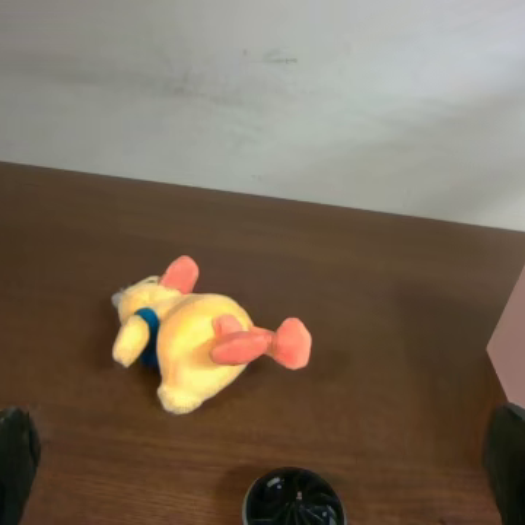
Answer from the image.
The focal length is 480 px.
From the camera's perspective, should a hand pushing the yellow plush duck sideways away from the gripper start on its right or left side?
Right

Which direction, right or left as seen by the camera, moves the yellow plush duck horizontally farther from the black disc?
Left

